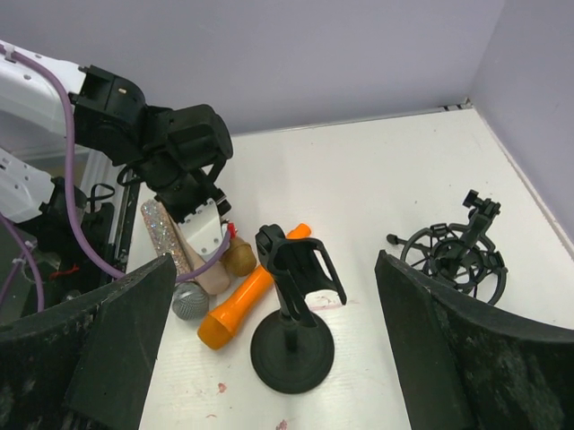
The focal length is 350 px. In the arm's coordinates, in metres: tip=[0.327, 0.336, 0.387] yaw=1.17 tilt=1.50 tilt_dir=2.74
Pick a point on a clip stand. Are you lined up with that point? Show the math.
Clip stand: pixel (291, 342)
Where the gripper would land if it went straight down: (294, 401)
Gap right in the image ≈ -0.001 m
Gap up in the image ≈ 0.063 m
Image right, in the arm's axes = (cos(yaw), sin(yaw)) = (cos(1.17), sin(1.17)) = (0.390, 0.921)
Image up, in the arm's axes = (-sin(yaw), cos(yaw)) = (-0.921, 0.390)
Move = gap right * image right + gap up * image up = -0.001 * (0.390, 0.921) + 0.063 * (-0.921, 0.390) = (-0.058, 0.024) m
Goal = tip + move = (0.327, 0.336) + (-0.058, 0.024) = (0.269, 0.360) m
Distance to move = sqrt((-0.058)^2 + 0.024^2) = 0.063 m
Lined up (within 0.02 m)? 0.063 >= 0.02, so no
